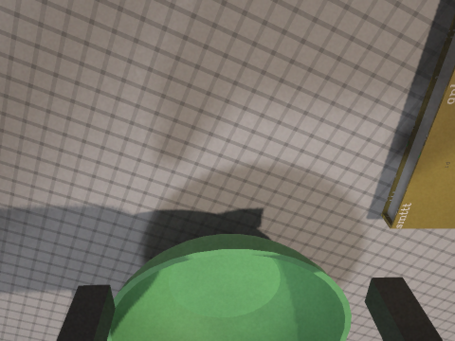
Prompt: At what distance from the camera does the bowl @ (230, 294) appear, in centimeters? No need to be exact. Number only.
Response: 21

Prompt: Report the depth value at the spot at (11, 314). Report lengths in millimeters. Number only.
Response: 214

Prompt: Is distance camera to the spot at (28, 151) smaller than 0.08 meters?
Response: no

